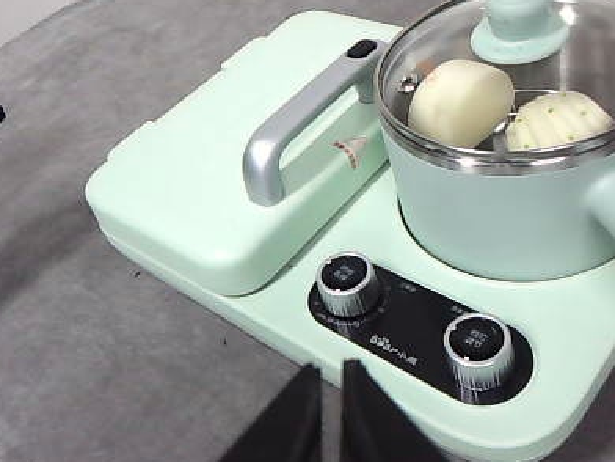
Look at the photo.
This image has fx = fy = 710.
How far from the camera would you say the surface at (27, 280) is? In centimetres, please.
57.4
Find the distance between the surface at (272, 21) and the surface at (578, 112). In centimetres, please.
47.9
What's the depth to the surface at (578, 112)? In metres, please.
0.372
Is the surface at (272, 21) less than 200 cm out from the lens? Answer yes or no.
Yes
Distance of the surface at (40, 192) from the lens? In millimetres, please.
656
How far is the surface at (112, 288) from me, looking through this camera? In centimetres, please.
54.3
